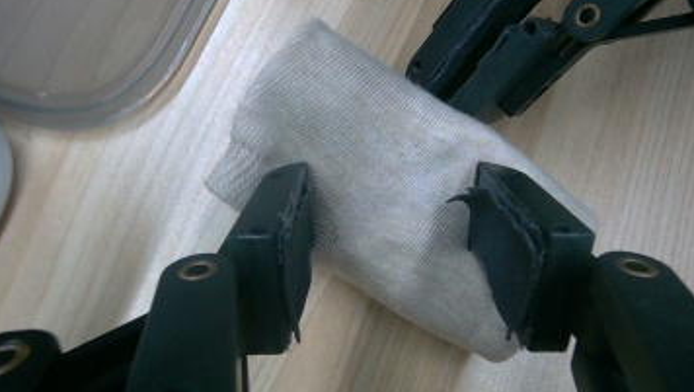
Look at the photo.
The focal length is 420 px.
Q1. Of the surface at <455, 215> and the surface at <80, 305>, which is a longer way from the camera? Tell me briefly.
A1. That's the surface at <80, 305>.

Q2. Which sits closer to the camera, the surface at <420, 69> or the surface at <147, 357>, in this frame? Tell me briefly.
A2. It's the surface at <147, 357>.

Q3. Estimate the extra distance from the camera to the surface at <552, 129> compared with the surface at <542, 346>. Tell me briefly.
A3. 0.060m behind.

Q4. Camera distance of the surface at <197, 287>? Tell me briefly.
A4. 0.067m, roughly.

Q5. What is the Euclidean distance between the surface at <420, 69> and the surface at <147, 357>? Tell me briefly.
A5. About 0.096m, straight-line.

